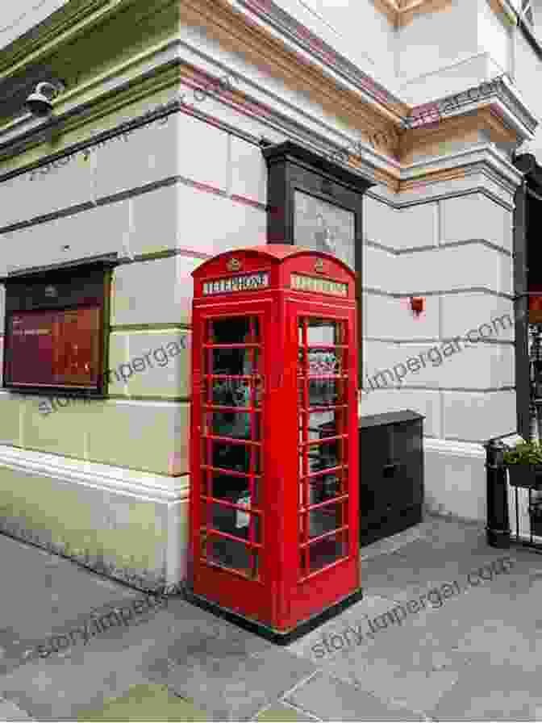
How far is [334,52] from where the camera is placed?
18.8 feet

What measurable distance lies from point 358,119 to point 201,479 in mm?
4890

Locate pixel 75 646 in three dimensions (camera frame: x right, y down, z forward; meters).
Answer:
(-1.33, 1.94, 3.56)

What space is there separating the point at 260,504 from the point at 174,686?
119 cm

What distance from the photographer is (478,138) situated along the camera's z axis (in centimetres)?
667

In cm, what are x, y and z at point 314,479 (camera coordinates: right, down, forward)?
(36, 97, 430)

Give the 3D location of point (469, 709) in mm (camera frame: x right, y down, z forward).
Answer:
(1092, 1911, 2871)

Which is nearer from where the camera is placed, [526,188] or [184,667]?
[184,667]

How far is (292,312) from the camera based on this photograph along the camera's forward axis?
3551mm

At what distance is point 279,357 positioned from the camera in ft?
11.5

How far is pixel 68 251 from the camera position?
213 inches

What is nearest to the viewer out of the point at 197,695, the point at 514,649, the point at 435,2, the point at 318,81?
the point at 197,695

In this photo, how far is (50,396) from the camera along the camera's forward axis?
5562mm

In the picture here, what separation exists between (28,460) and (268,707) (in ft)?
12.9

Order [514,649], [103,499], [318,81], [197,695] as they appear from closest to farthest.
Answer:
[197,695]
[514,649]
[103,499]
[318,81]

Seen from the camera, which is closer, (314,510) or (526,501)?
(314,510)

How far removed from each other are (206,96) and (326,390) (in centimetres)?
282

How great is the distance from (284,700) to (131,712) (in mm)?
838

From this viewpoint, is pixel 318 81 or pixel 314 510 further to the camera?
pixel 318 81

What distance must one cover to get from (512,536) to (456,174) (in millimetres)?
4519

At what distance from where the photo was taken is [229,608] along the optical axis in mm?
3857

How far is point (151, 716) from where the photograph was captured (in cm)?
280

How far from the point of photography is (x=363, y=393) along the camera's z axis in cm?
673
